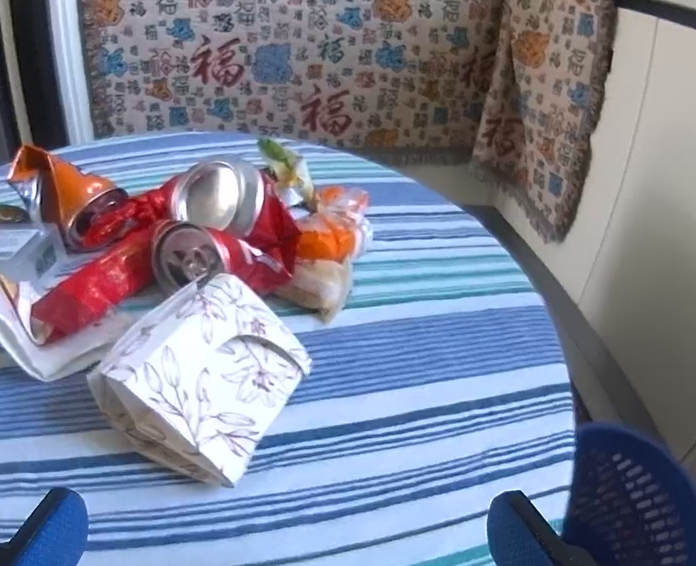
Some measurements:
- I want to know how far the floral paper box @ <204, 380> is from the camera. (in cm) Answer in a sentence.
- Along the camera's viewing axis, the floral paper box @ <204, 380> is 17 centimetres out.
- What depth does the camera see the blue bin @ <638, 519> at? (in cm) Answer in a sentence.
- The blue bin @ <638, 519> has a depth from the camera of 47 centimetres.
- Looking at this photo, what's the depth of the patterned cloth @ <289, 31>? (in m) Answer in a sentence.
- The distance from the camera to the patterned cloth @ <289, 31> is 0.93 metres.
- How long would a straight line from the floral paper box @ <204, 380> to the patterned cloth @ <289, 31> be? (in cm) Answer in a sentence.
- The vector from the floral paper box @ <204, 380> to the patterned cloth @ <289, 31> has a length of 96 centimetres.
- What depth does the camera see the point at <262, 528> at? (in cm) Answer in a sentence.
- The point at <262, 528> has a depth from the camera of 15 centimetres.
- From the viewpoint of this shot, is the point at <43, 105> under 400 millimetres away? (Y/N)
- N
